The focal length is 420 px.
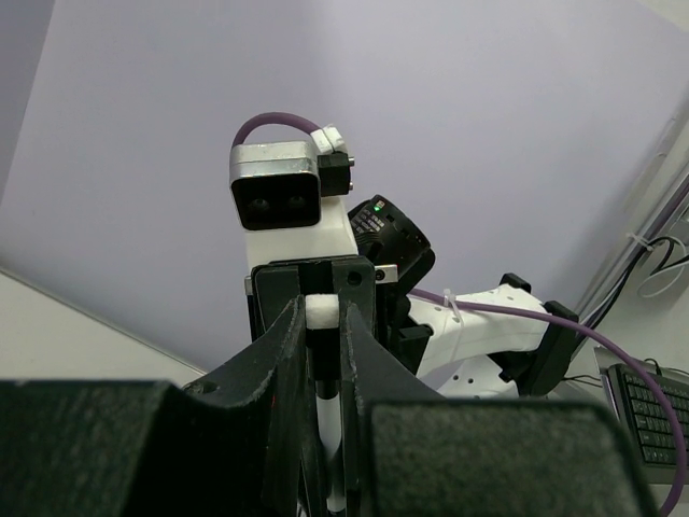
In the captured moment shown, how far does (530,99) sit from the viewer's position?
66.2cm

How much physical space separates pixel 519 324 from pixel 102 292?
73.8 cm

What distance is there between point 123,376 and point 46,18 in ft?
1.947

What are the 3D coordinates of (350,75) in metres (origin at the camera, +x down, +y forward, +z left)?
(-0.296, 0.671, -0.012)

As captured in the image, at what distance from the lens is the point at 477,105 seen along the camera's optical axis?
2.196 feet

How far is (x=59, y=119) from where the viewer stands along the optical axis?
72.5 centimetres

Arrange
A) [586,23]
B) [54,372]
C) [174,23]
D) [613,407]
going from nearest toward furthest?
[613,407], [54,372], [586,23], [174,23]

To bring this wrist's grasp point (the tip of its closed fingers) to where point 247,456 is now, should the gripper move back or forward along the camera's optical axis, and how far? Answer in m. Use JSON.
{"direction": "back", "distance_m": 0.094}

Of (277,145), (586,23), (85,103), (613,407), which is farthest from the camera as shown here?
(85,103)

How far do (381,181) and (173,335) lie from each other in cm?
48.7

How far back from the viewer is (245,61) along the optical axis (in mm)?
677

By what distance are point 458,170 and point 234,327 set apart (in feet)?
1.614

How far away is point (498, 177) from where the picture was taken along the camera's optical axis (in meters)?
0.696

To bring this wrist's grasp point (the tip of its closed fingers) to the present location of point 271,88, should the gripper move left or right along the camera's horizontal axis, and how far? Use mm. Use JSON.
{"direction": "left", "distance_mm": 110}

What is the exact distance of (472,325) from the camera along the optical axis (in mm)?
392

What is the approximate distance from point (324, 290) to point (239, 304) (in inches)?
23.82

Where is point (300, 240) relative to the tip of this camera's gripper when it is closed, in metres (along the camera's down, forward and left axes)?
(-0.028, 0.072, 0.016)

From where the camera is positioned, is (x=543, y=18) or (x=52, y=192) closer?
(x=543, y=18)

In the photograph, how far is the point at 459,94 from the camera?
0.667 m

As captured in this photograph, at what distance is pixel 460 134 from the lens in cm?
68.2

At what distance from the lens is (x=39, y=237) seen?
783mm

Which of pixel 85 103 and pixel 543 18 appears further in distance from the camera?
pixel 85 103

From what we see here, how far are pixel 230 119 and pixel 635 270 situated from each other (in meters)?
0.702

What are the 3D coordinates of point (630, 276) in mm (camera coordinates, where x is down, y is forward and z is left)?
(24, 674, -464)

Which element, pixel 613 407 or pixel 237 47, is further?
pixel 237 47

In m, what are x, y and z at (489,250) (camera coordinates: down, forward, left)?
(-0.019, 0.728, -0.253)

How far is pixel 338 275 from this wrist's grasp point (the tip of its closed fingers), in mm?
53
